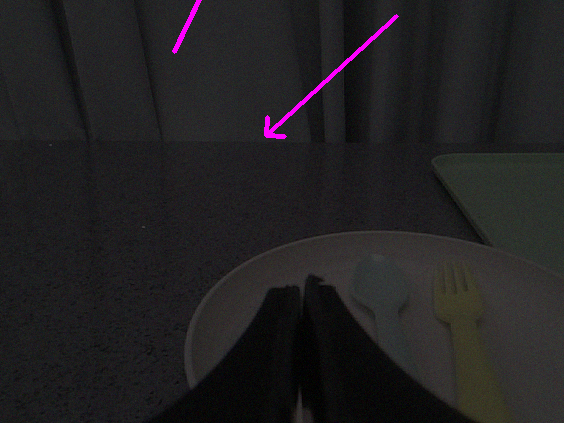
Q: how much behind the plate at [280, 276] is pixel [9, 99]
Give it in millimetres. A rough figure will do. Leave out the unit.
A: 345
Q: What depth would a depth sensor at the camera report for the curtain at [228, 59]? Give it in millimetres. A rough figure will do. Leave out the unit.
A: 607
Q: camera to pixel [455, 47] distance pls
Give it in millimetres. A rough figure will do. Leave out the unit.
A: 600
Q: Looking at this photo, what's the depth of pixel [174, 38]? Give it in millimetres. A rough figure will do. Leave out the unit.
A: 602
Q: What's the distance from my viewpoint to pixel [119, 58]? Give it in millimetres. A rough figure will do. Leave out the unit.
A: 607
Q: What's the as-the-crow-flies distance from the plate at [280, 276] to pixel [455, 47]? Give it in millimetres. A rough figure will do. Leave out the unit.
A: 436
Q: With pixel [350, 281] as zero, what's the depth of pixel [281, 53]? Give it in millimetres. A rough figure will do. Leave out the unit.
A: 303
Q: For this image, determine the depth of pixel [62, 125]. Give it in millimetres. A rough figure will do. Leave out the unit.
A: 651
